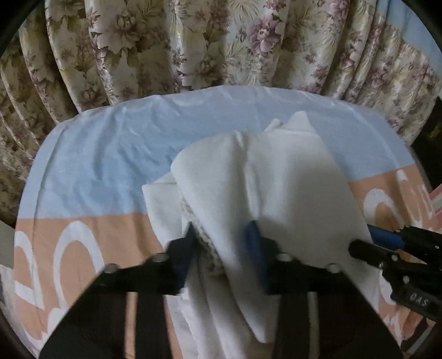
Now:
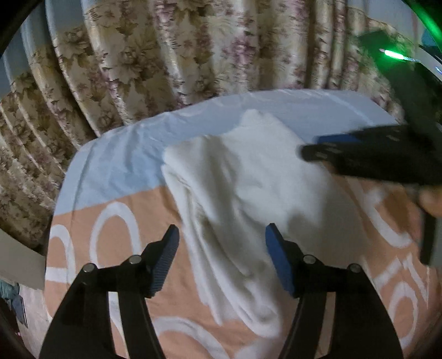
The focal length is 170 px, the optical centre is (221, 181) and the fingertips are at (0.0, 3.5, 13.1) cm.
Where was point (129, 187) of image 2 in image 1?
[96, 202]
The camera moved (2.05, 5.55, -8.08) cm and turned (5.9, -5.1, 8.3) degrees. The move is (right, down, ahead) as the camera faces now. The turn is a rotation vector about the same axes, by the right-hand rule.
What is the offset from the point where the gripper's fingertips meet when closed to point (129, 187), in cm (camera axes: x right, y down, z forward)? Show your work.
In image 1: (96, 202)
Lens distortion: too large to triangulate
Depth by eye ≈ 25.8 cm
Right of the camera ≈ -15.4 cm
Down from the camera ≈ 1.0 cm
Offset = (right, down, depth) − fingertips = (-15.4, 1.0, 25.8) − (0.0, 3.5, 13.1) = (-15.4, -2.5, 12.7) cm
Between the fingers? no
